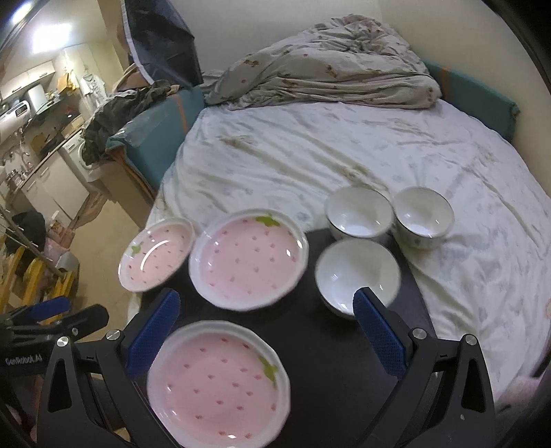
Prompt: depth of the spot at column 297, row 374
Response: Roughly 22.5cm.

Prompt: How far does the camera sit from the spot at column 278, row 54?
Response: Roughly 81.6cm.

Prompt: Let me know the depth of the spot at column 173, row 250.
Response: Roughly 40.8cm.

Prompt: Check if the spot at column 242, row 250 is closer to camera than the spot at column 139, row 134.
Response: Yes.

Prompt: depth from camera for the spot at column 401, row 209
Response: Roughly 31.8cm.

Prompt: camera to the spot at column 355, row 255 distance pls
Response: Roughly 27.9cm.

